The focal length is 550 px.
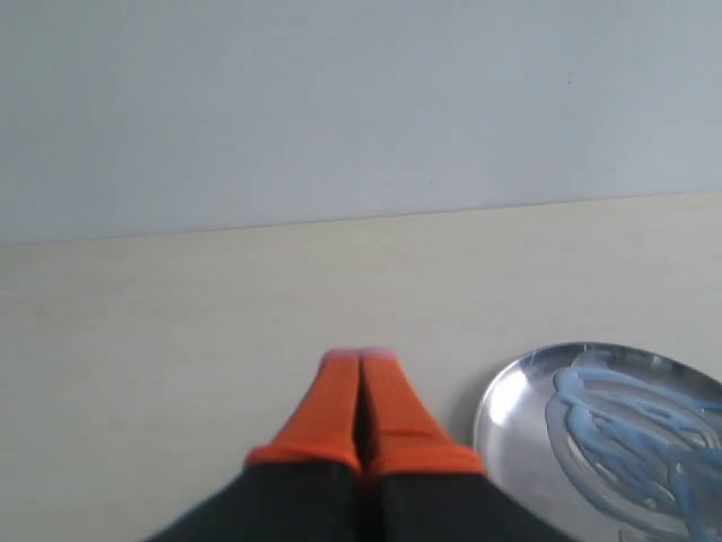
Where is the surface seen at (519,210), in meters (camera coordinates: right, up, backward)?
(0.212, 0.046, -0.732)

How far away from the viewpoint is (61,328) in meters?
0.552

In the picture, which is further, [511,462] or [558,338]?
[558,338]

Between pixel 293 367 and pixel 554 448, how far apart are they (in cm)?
23.0

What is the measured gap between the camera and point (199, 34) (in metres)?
0.551

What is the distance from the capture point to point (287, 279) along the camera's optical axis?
0.614 m

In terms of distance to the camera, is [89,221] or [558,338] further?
[89,221]

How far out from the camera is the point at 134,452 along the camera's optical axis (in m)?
0.442

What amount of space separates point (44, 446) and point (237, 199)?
1.072ft

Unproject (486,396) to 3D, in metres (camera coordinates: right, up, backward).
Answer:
(0.108, -0.128, -0.471)

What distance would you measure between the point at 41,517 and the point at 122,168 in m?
0.359

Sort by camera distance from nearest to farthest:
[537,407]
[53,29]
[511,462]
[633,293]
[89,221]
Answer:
[511,462] → [537,407] → [53,29] → [633,293] → [89,221]

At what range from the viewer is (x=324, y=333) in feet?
1.795

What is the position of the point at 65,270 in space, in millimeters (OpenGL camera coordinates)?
(-325, -28, -623)

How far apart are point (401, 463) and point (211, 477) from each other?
39.5cm

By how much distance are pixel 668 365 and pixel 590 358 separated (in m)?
0.066

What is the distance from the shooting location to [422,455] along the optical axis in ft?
0.261

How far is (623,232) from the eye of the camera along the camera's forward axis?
69.1 centimetres

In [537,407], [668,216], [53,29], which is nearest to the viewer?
[537,407]

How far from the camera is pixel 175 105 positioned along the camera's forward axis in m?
0.589

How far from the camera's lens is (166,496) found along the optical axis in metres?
0.413

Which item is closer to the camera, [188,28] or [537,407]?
[537,407]

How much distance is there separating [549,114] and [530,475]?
424 millimetres
